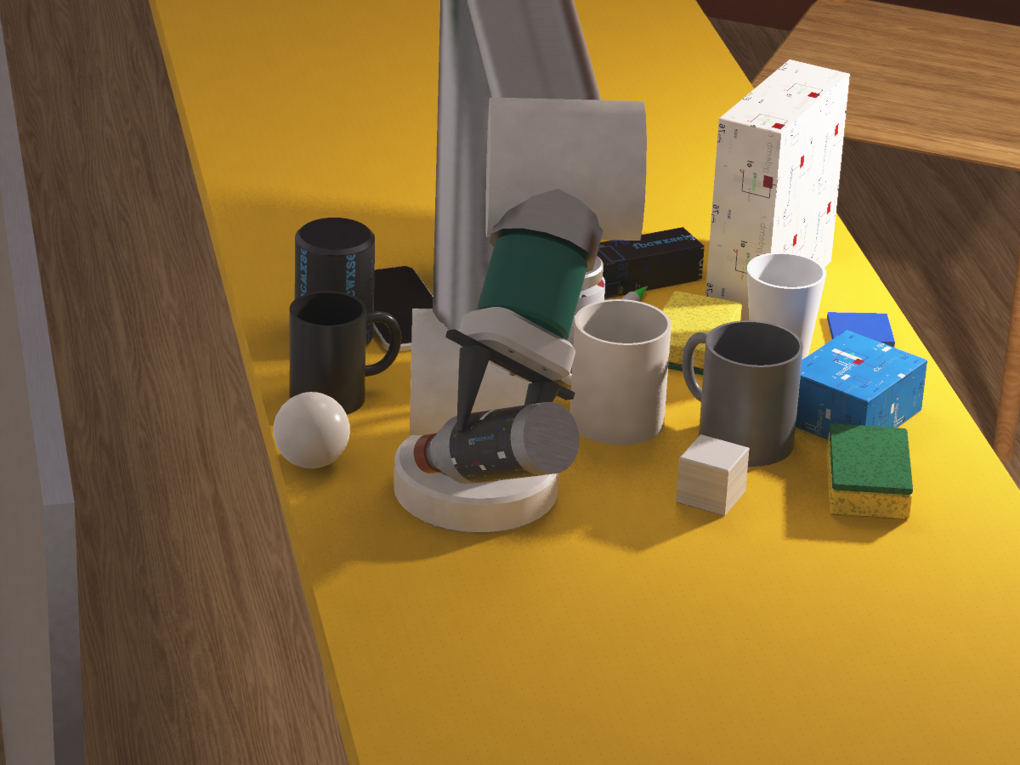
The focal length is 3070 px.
less depth (pixel (535, 171) vs the mug at (335, 347)):
Pixel (535, 171).
closest between pixel (567, 252) and pixel (290, 450):
Pixel (567, 252).
depth of the box at (776, 175):
9 ft.
depth of the block at (712, 474):
9 ft.
farthest of pixel (271, 348) and pixel (495, 91):
Pixel (271, 348).
distance from camera to pixel (753, 135):
9 ft.
depth to pixel (757, 615):
8 ft.
